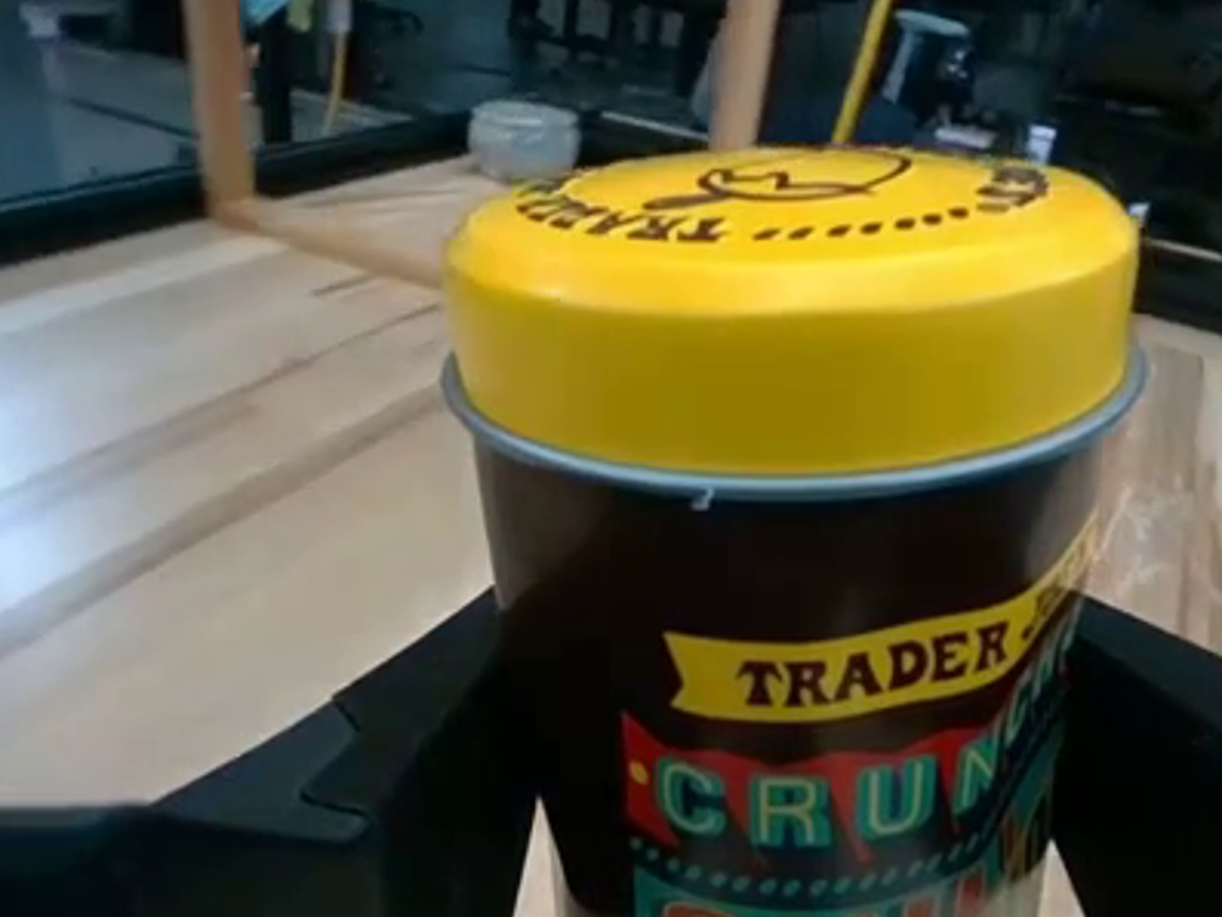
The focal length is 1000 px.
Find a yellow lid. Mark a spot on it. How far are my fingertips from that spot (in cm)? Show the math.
Where the fingertips would meet: at (759, 632), depth: about 11.0 cm
Yellow lid: at (789, 263), depth: about 5.8 cm
Ahead = object depth - fingertip depth = 5.8 - 11.0 = -5.2 cm
Right of the fingertips: about -0.3 cm
Down from the fingertips: about -3.0 cm
Distance = sqrt(ahead^2 + right^2 + down^2) = sqrt((-5.2)^2 + (-0.3)^2 + (-3.0)^2) = 6.0 cm
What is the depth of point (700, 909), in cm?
7.5
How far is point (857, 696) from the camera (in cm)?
6.6
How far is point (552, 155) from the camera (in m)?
0.61
